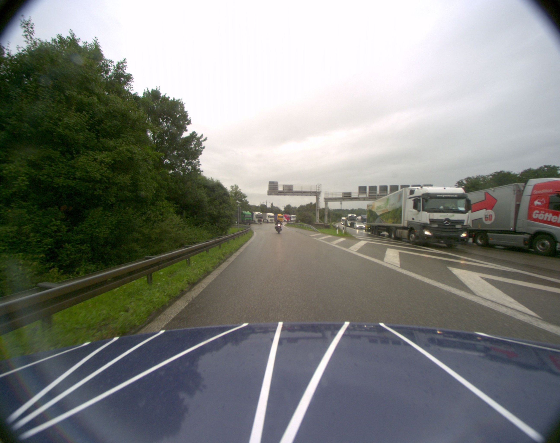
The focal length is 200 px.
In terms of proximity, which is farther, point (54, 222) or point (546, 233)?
point (546, 233)

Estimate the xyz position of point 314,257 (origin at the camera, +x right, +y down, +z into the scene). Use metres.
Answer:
(1.38, 1.41, 8.18)

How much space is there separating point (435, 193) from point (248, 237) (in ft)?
46.4

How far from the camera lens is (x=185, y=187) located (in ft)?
48.0

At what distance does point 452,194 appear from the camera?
11.6 metres

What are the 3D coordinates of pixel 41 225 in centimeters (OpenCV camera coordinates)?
(-736, 6, 604)

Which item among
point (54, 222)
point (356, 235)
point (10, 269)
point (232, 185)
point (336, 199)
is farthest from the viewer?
point (232, 185)

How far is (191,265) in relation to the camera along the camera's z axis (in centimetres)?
718

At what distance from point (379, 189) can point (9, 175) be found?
140ft

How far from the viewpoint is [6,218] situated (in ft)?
18.5

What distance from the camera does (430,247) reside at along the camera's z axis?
1130cm

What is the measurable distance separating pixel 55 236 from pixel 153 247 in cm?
399

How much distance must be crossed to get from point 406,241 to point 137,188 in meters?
17.4

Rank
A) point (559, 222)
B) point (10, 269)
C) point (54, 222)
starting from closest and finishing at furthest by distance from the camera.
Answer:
point (10, 269)
point (54, 222)
point (559, 222)

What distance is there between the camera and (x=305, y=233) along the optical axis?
70.4 ft

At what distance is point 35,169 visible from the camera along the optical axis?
7252mm

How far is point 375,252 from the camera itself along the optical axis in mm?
9078

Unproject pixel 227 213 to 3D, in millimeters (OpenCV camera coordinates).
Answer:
(-6089, -1164, 22231)

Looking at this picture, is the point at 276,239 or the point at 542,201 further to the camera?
the point at 276,239

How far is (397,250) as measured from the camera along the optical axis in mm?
9691

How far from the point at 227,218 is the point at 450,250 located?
19.3m

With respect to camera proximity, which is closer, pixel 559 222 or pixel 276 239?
pixel 559 222

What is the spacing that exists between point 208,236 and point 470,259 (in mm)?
17700
